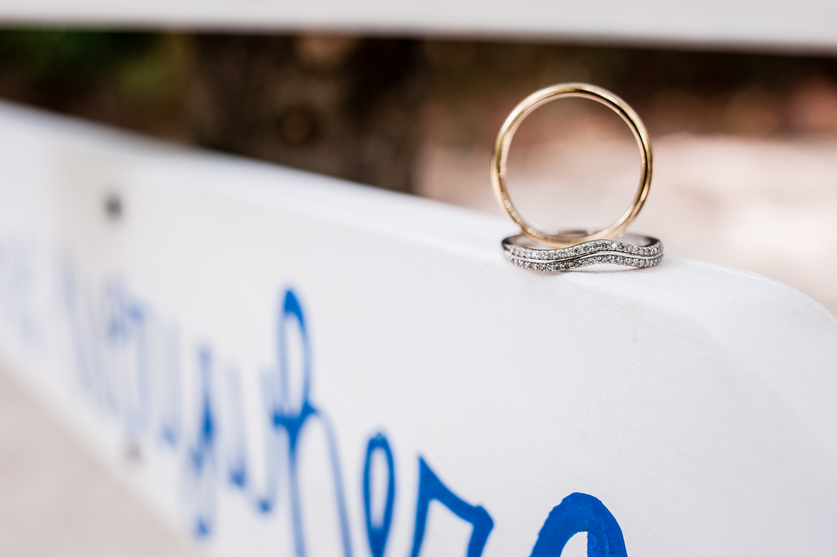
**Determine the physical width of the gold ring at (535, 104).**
I'd estimate 2 centimetres.

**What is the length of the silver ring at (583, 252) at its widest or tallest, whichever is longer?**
It comes to about 2 centimetres.

